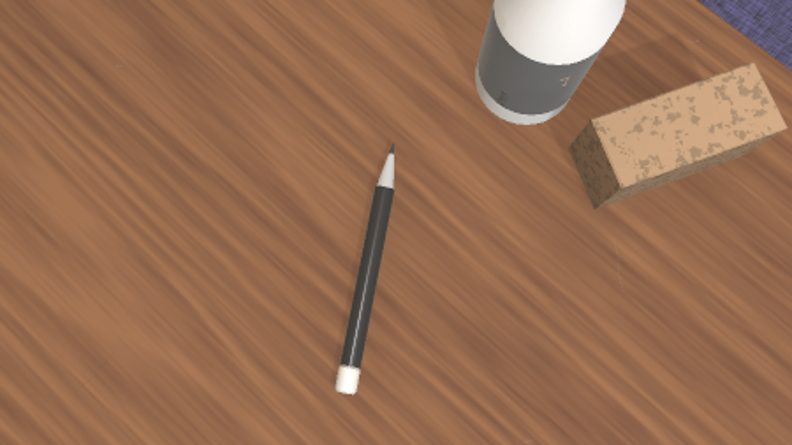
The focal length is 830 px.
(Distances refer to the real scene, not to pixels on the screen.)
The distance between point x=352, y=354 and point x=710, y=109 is 18 cm.
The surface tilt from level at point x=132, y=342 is 0 degrees.
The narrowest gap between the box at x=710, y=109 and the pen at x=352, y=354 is 8 cm.
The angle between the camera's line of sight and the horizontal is 80 degrees.
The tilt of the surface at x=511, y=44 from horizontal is 90 degrees.
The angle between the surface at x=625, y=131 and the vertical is 90 degrees.
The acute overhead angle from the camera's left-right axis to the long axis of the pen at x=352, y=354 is 79 degrees.
